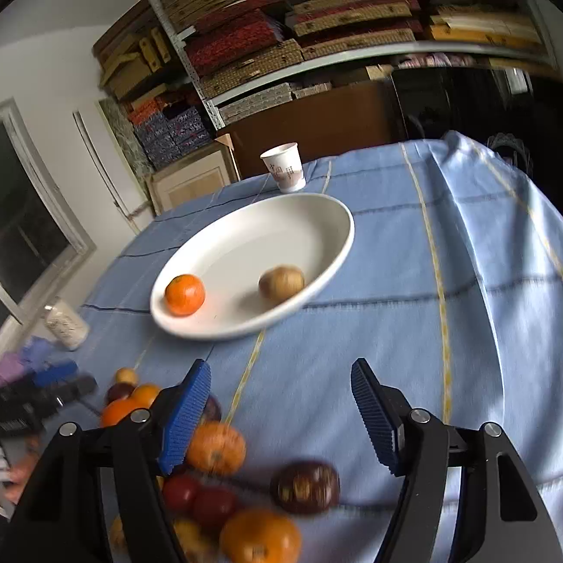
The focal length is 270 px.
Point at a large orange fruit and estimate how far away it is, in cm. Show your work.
Position in the image: (185, 294)
Endpoints: (184, 274), (184, 315)
Span in the image = 315 - 274 = 41 px
Physical span ≈ 4.5 cm
Distance from the camera = focal length * physical span / span in the image = 270 * 4.5 / 41 = 29.6 cm
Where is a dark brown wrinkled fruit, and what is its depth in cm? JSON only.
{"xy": [305, 487], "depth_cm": 11.9}
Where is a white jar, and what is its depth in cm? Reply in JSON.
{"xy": [64, 323], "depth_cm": 34.8}
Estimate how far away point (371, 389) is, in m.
0.090
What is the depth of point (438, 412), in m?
0.136
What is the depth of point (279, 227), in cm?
37.2
